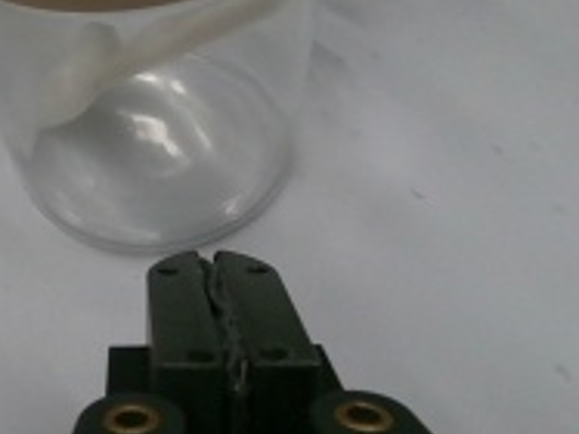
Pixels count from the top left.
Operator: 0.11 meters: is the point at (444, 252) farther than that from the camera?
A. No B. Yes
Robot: B
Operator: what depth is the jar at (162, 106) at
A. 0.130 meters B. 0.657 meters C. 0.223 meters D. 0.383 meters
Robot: A
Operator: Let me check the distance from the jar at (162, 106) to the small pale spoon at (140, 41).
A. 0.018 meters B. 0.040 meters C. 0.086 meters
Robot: A
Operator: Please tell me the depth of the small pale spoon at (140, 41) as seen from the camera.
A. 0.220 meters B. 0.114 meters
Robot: B
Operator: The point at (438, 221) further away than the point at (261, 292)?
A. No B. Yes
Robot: B
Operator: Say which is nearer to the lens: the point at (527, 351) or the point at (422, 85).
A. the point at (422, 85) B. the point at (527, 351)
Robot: B
